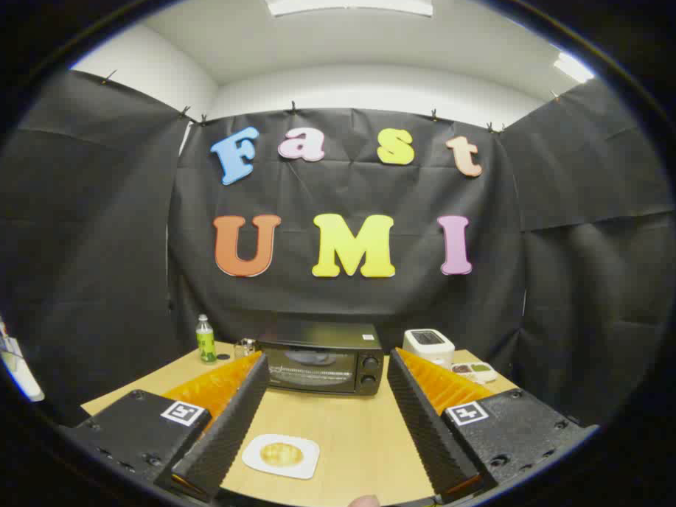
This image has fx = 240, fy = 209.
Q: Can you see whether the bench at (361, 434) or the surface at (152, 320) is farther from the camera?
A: The surface at (152, 320)
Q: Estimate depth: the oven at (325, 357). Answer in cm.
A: 54.4 cm
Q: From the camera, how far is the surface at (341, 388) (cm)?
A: 54.3 cm
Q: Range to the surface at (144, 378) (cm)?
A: 47.1 cm
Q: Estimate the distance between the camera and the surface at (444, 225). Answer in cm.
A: 101.1 cm
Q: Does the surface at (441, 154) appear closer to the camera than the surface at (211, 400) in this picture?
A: No
